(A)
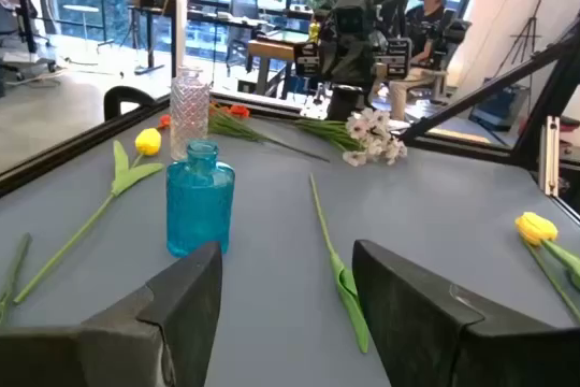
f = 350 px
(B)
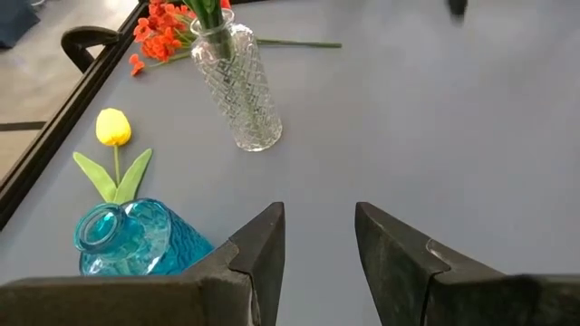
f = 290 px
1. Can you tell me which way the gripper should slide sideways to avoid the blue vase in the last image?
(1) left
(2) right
2
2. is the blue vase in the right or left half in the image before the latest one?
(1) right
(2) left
2
